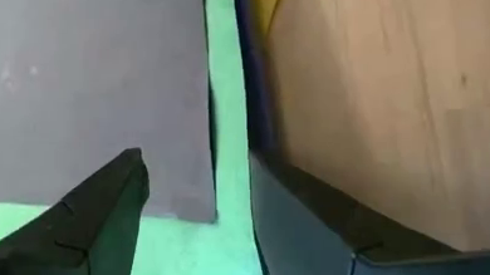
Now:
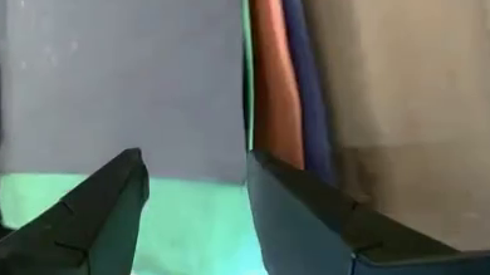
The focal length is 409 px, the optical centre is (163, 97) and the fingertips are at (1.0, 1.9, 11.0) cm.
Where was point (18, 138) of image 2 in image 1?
out of view
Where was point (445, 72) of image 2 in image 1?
[390, 135]
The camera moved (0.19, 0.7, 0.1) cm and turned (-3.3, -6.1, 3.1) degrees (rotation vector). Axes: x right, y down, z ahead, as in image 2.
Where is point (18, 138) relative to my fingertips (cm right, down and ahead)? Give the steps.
In image 1: out of view, so can't triangulate
Depth by eye ≈ 31.8 cm
Right of the camera = (x − centre x) × depth / focal length = (18 − 163) × 31.8 / 409 = -11.3 cm
Down from the camera = (y − centre y) × depth / focal length = (138 − 97) × 31.8 / 409 = 3.2 cm
From the fingertips = (right, down, depth) − fingertips = (-11.3, 3.2, 31.8) − (1.0, 1.9, 11.0) = (-12.3, 1.3, 20.8) cm
Would the fingertips close on that exact spot? no
